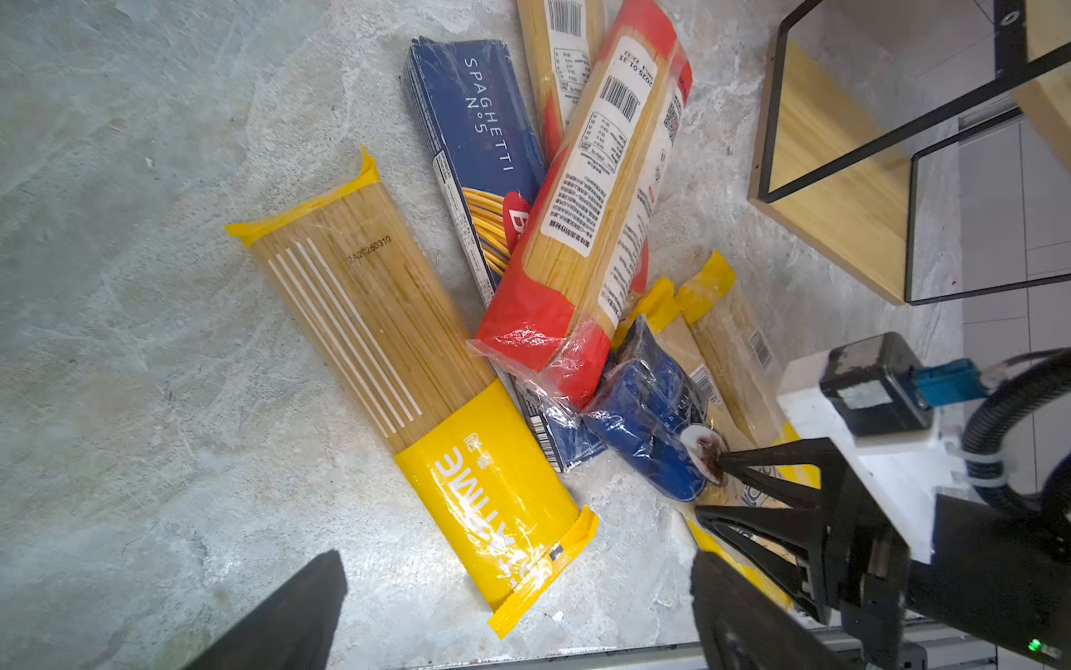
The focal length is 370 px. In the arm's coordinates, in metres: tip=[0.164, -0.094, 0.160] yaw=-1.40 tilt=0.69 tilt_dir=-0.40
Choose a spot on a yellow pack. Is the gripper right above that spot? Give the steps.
Yellow pack: at (406, 348)
Going straight down, the gripper lands at: (430, 466)
Error right in the picture ≈ -0.015 m
Error up in the picture ≈ 0.062 m
Picture right, in the arm's axes = (cos(yaw), sin(yaw)) = (cos(-1.40), sin(-1.40)) = (0.170, -0.985)
Picture up, in the arm's axes = (-sin(yaw), cos(yaw)) = (0.985, 0.170)
Move = error right × picture right + error up × picture up = -0.015 × (0.170, -0.985) + 0.062 × (0.985, 0.170) = (0.059, 0.025) m
Target = tip + move = (0.164, -0.094) + (0.059, 0.025) = (0.223, -0.069) m
Distance to move = √(0.059² + 0.025²) = 0.064 m
Lined up (within 0.02 m)? 0.064 ≥ 0.02, so no
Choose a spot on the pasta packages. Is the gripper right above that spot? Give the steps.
Pasta packages: at (579, 231)
Going straight down, the gripper lands at: (430, 466)
Error right in the picture ≈ 0.082 m
Error up in the picture ≈ 0.130 m
Picture right, in the arm's axes = (cos(yaw), sin(yaw)) = (cos(-1.40), sin(-1.40)) = (0.170, -0.985)
Picture up, in the arm's axes = (-sin(yaw), cos(yaw)) = (0.985, 0.170)
Move = error right × picture right + error up × picture up = 0.082 × (0.170, -0.985) + 0.130 × (0.985, 0.170) = (0.142, -0.059) m
Target = tip + move = (0.164, -0.094) + (0.142, -0.059) = (0.306, -0.153) m
Distance to move = √(0.142² + (-0.059)²) = 0.154 m
Lined up (within 0.02 m)? 0.154 ≥ 0.02, so no
